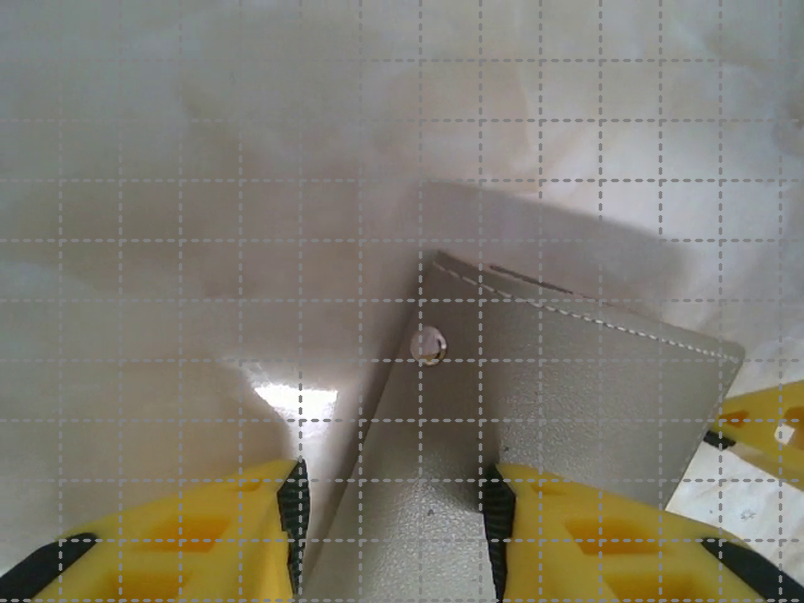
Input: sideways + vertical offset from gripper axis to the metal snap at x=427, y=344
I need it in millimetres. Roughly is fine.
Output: Just 5 mm to the right and 28 mm up.
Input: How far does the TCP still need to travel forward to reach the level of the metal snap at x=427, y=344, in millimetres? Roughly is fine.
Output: I'd say 6 mm.
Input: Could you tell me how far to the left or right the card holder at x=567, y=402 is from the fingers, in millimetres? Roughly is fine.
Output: 31 mm to the right, approximately.
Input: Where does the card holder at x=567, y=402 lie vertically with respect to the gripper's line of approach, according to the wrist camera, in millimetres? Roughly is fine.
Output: A correction of 17 mm up.
